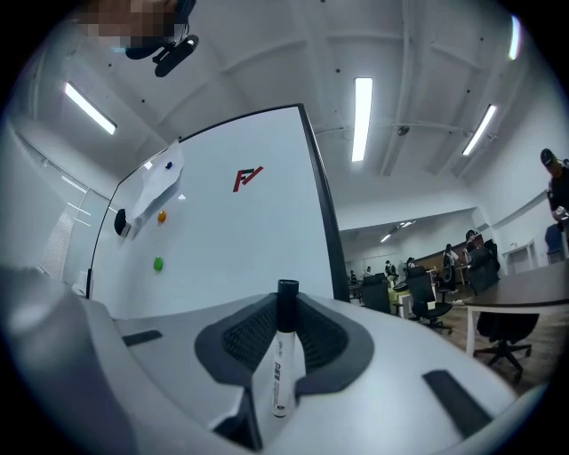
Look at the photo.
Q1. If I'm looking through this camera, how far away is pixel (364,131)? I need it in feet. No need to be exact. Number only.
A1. 5

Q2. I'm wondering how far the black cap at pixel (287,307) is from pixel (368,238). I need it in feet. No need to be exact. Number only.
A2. 14

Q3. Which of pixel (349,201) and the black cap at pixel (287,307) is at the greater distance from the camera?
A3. pixel (349,201)

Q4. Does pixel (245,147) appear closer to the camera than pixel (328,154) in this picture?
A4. yes

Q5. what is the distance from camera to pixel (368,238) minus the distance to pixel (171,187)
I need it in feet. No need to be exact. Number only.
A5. 11

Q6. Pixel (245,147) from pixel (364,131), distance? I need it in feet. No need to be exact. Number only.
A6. 7

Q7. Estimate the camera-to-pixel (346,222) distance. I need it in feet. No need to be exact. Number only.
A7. 10

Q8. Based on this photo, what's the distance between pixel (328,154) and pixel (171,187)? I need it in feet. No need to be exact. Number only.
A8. 10

